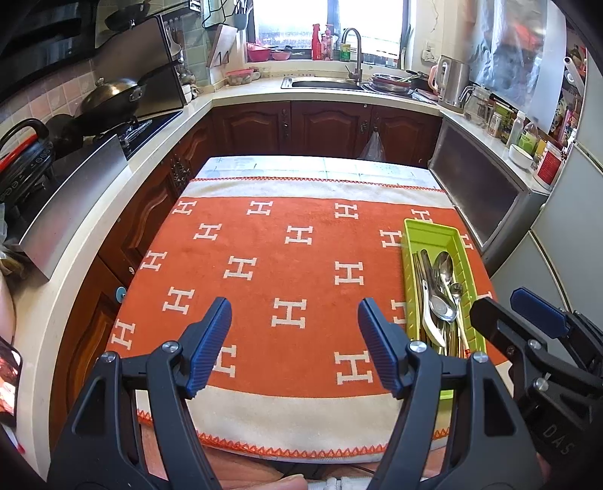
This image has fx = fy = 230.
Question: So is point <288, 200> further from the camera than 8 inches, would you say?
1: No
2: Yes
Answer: 2

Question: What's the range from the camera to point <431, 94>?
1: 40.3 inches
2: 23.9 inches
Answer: 1

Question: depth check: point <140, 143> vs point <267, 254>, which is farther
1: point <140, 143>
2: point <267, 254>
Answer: 1

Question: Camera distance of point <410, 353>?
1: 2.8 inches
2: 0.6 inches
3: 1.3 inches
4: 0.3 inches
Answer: 1

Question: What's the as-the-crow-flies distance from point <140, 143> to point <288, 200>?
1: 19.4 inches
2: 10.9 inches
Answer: 1

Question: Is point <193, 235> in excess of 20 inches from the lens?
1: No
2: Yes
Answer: 1

